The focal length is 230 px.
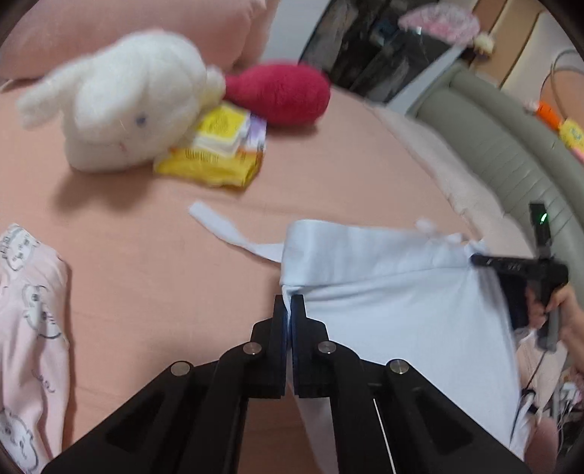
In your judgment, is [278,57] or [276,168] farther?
[278,57]

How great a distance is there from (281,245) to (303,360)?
0.419ft

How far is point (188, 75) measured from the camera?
157 millimetres

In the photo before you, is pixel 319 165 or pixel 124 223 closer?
pixel 124 223

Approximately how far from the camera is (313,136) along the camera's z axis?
15.16 inches

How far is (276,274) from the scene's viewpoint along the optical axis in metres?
0.177

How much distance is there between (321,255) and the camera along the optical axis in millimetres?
165

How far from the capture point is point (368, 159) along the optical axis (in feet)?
1.405

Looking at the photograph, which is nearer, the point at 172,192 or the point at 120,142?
the point at 120,142

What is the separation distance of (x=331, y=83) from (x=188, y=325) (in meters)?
2.073

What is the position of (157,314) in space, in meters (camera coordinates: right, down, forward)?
(-0.082, 0.047, 0.121)

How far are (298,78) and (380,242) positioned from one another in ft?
0.826

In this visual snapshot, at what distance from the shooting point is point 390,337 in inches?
6.63

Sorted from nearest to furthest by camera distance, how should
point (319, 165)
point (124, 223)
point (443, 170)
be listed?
point (124, 223)
point (319, 165)
point (443, 170)

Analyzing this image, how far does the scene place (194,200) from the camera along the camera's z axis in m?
0.190

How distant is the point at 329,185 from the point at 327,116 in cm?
31.9

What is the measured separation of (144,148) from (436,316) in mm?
322

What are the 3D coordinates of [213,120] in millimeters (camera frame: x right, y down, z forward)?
(-86, -131, 229)

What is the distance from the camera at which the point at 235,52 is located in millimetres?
408

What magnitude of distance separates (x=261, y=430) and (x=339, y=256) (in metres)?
0.132

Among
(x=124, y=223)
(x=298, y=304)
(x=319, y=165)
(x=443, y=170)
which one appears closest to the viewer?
(x=298, y=304)

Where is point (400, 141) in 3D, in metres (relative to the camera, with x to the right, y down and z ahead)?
(0.387, -0.339, 0.721)

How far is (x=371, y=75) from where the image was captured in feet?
5.317
